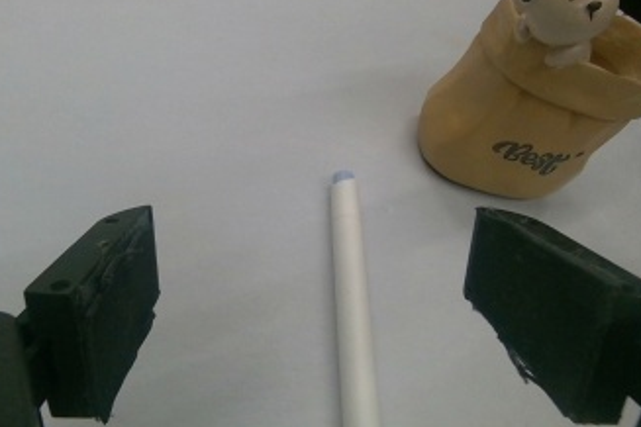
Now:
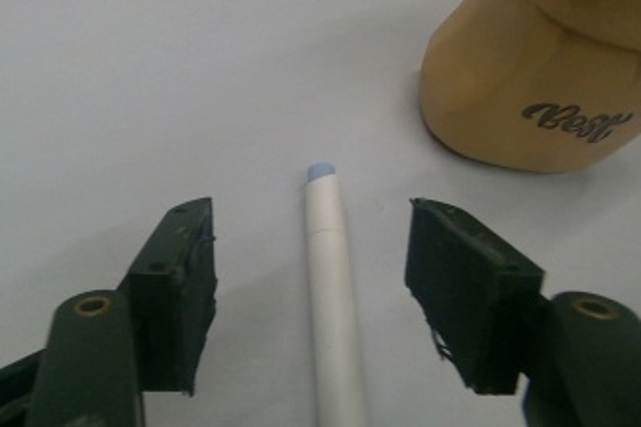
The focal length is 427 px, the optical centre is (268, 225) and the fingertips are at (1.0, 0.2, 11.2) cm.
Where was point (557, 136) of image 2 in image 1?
[517, 167]
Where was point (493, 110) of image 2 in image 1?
[471, 144]
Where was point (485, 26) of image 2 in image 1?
[467, 84]
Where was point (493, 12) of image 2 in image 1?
[473, 75]
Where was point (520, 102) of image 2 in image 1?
[491, 140]
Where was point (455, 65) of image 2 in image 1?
[446, 111]
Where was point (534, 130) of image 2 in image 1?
[501, 161]
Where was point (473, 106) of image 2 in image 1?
[457, 141]
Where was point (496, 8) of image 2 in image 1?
[476, 73]
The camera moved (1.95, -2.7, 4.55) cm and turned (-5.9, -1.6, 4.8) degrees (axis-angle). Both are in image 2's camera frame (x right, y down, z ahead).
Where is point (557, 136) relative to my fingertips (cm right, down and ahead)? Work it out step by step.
In image 1: (517, 167)
Lens distortion: small
Corrected for the turn = (517, 167) rotated by (5.9, 1.6, -4.8) degrees = (531, 98)
Shift in y = 98 - 136 = -38 px
Pixels from centre = 98 - 225 = -127 px
Depth = (focal length · move down - pixels from centre · move ahead) / shift = (427 · (-2.7) - (-127) · 4.55) / (-38) = (-1152.9 - (-577.85)) / (-38) = -575.05 / (-38) = 15.1 cm
Right of the camera = (x - centre x) · depth / focal length = (557 - 268) · 15.1 / 427 = 10.2 cm
Down from the camera = (y - centre y) · depth / focal length = (136 - 225) · 15.1 / 427 = -3.1 cm
Offset = (right, down, depth) - fingertips = (10.2, -3.1, 15.1) - (1.0, 0.2, 11.2) = (9.2, -3.3, 3.9) cm
Between the fingers? no
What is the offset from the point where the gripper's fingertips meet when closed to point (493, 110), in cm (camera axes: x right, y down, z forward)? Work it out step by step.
In image 1: (471, 144)
Lens distortion: small
Corrected for the turn = (471, 144) rotated by (5.9, 1.6, -4.8) degrees = (482, 78)
Shift in y = 78 - 110 = -32 px
Pixels from centre = 78 - 225 = -147 px
Depth = (focal length · move down - pixels from centre · move ahead) / shift = (427 · (-2.7) - (-147) · 4.55) / (-32) = (-1152.9 - (-668.85)) / (-32) = -484.05 / (-32) = 15.1 cm
Right of the camera = (x - centre x) · depth / focal length = (493 - 268) · 15.1 / 427 = 8.0 cm
Down from the camera = (y - centre y) · depth / focal length = (110 - 225) · 15.1 / 427 = -4.1 cm
Offset = (right, down, depth) - fingertips = (8.0, -4.1, 15.1) - (1.0, 0.2, 11.2) = (7.0, -4.3, 3.9) cm
Between the fingers? no
